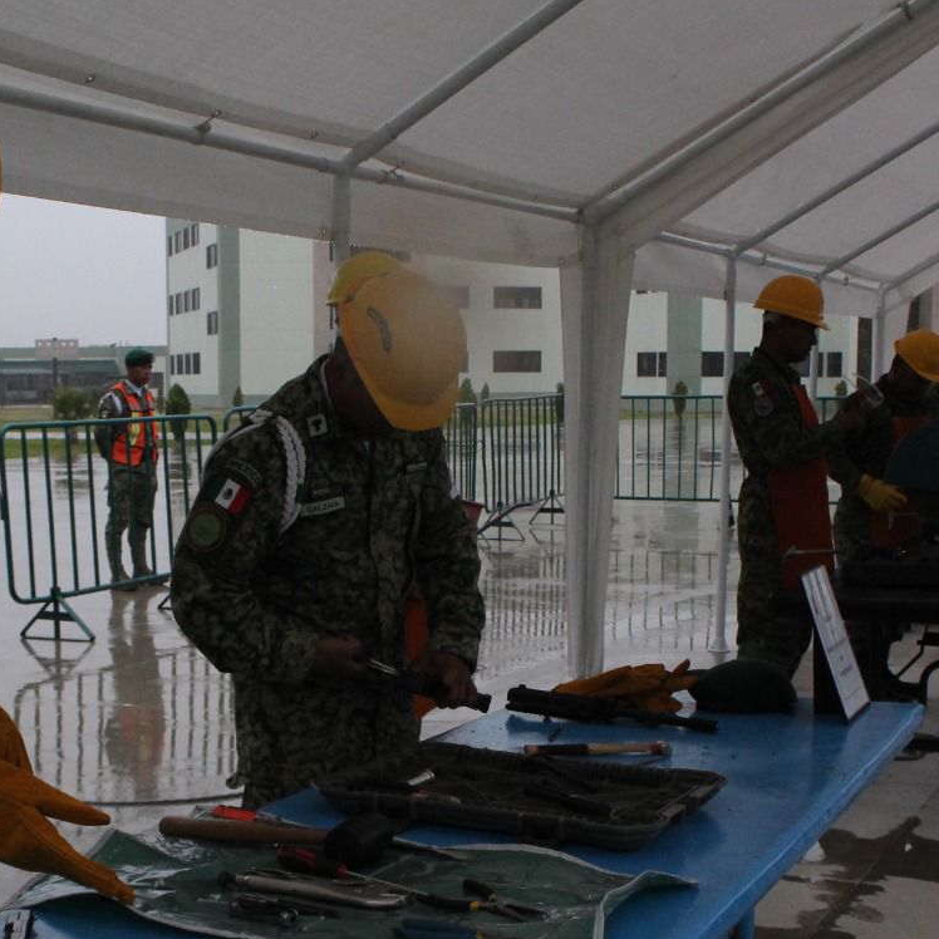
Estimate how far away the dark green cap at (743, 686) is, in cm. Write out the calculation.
Edges: (688, 690), (795, 690)
Actual span parallel to the image plane: about 22.6 cm
Apparent span = 795 - 688 = 107 px
Focal length: about 1510 px
Depth = focal length * actual span / apparent span = 1510 * 22.6 / 107 = 318.9 cm
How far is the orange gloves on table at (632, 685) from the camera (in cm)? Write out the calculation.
Edges: (553, 691), (694, 678)
Actual span parallel to the image plane: about 29.9 cm
Apparent span = sqrt((694 - 553)^2 + (691 - 678)^2) = 142 px
Depth = focal length * actual span / apparent span = 1510 * 29.9 / 142 = 318.0 cm
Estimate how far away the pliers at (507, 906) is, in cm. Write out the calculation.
Edges: (463, 880), (544, 918)
Actual span parallel to the image plane: about 11.2 cm
Apparent span = sqrt((544 - 463)^2 + (918 - 880)^2) = 89 px
Depth = focal length * actual span / apparent span = 1510 * 11.2 / 89 = 190.0 cm
